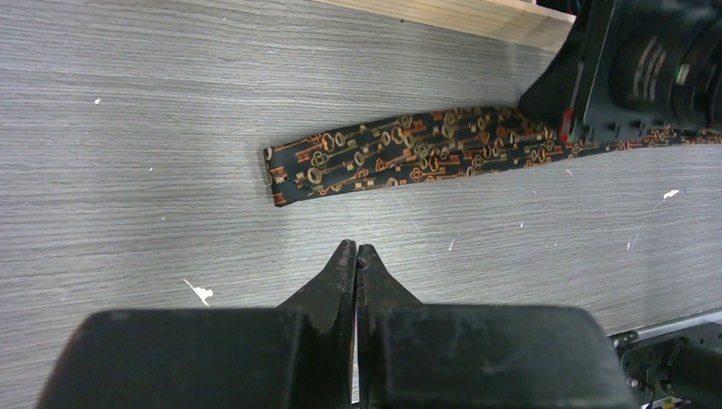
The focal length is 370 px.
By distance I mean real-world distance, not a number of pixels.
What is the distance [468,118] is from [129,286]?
26.1 centimetres

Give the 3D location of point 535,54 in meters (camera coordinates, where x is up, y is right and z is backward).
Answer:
(0.136, 0.156, -0.324)

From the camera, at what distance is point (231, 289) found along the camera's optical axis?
23.9 centimetres

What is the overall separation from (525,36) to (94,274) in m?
0.349

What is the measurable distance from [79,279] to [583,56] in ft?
1.060

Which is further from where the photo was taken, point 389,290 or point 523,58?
point 523,58

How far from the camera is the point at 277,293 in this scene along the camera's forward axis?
0.251 meters

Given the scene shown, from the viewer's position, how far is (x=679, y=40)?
0.180m

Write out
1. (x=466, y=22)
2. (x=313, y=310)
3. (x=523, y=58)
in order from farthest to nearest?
(x=523, y=58) > (x=466, y=22) > (x=313, y=310)

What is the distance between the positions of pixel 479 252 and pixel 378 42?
18.9cm

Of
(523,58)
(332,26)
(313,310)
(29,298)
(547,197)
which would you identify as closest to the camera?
(313,310)

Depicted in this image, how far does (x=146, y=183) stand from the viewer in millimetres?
216

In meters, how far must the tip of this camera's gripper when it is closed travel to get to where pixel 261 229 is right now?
0.113

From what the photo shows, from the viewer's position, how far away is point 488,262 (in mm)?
320

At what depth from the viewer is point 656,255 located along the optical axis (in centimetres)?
41.4

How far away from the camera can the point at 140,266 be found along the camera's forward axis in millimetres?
218

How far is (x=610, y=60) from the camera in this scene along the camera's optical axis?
210 mm

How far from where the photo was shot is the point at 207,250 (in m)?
0.232

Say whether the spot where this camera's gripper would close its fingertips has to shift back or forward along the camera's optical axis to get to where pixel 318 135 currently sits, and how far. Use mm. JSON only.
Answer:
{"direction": "forward", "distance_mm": 88}

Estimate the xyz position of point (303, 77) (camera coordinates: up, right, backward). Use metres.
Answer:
(0.087, -0.038, -0.247)

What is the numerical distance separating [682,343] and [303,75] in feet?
1.674

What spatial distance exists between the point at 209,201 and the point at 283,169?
5.2 cm

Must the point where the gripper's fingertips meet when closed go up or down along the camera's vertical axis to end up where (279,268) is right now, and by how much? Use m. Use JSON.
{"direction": "down", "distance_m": 0.024}

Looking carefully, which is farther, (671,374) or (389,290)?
(671,374)

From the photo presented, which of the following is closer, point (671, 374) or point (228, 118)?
point (228, 118)

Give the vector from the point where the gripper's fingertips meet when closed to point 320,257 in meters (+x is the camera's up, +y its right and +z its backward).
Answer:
(-0.018, -0.026, -0.111)

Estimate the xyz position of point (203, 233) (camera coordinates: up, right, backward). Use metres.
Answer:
(-0.017, -0.098, -0.230)
